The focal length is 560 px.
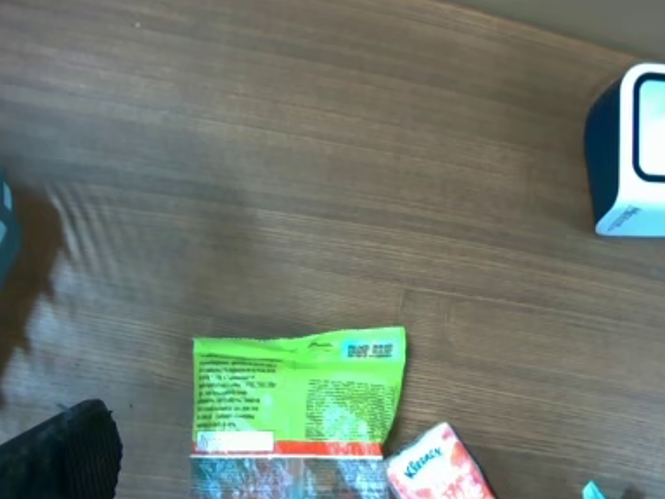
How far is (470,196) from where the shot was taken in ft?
1.494

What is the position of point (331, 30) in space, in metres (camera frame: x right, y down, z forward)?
(0.000, -0.194, 0.495)

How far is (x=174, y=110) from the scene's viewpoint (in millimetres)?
459

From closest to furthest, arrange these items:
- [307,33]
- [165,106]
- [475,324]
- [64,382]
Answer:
[64,382], [475,324], [165,106], [307,33]

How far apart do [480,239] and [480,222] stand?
0.015 meters

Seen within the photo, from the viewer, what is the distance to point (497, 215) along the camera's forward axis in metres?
0.452

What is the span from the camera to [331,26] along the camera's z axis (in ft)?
1.629

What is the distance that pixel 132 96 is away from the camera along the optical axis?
1.510 ft

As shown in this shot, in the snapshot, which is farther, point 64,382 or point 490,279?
point 490,279

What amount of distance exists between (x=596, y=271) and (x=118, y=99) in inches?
16.06

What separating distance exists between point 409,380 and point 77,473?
335 mm

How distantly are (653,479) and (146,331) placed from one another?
383 mm

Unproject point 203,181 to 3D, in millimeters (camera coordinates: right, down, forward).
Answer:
(-97, -53, 443)

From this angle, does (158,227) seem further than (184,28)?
No

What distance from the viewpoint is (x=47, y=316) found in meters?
0.405

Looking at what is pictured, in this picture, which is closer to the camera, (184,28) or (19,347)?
(19,347)

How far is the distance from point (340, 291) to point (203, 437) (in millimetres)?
134

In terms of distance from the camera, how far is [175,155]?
0.448 metres

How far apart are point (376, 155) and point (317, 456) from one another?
0.235m

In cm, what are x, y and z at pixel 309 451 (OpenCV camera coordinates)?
(-1.3, 12.7, 36.2)

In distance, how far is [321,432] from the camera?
0.365 metres

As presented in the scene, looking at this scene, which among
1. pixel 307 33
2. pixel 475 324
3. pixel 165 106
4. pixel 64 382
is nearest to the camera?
pixel 64 382

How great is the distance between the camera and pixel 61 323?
0.404 meters
